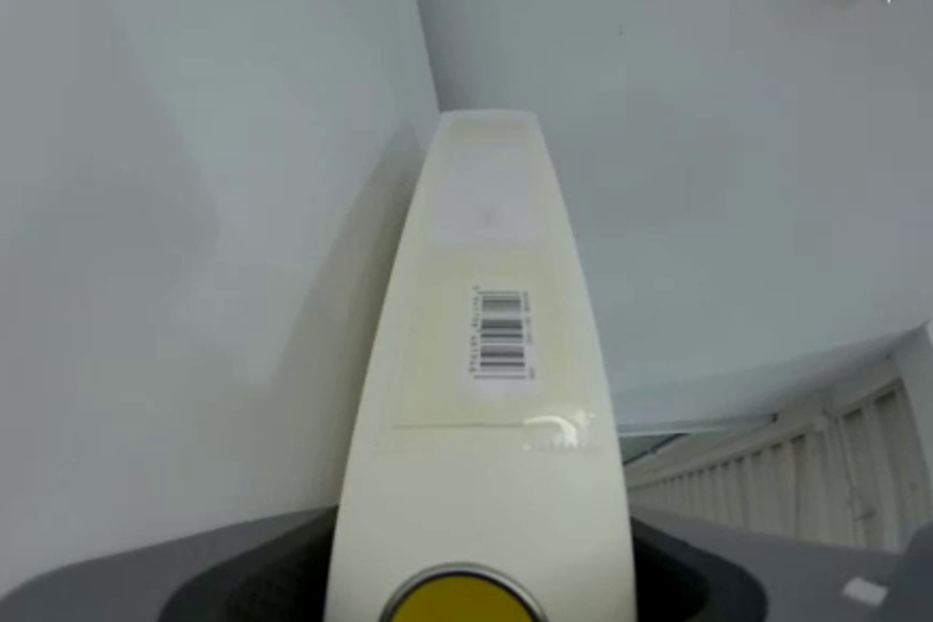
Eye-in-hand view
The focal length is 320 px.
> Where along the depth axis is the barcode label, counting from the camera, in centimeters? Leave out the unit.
11.7
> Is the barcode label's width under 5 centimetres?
Yes.
